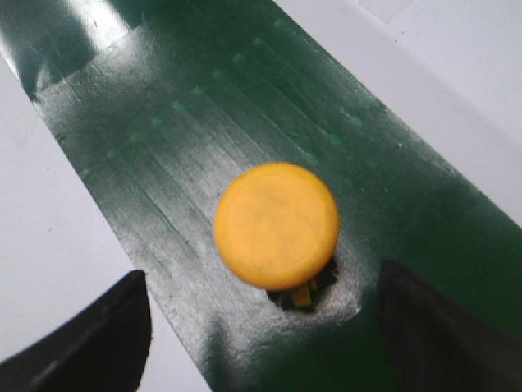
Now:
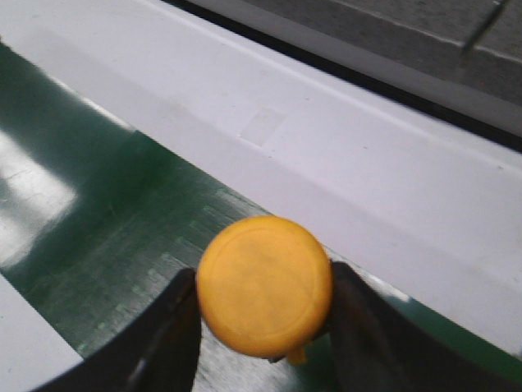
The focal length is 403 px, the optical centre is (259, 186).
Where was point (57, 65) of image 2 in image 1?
out of view
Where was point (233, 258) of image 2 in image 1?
moved
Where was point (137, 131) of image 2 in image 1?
out of view
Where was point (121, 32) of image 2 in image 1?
out of view
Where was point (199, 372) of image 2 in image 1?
on the gripper
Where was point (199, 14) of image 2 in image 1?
out of view
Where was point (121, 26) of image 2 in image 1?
out of view
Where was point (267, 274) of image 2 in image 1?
moved
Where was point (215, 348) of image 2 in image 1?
on the gripper
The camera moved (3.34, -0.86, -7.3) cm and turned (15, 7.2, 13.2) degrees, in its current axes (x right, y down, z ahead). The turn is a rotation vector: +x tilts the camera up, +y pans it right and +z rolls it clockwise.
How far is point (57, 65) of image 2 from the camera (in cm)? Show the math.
Same point in image 1: out of view, so can't triangulate
Depth by eye ~ 51.1 cm
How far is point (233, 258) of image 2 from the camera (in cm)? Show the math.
Same point in image 1: it moved, so can't triangulate
Depth by eye ~ 10.6 cm
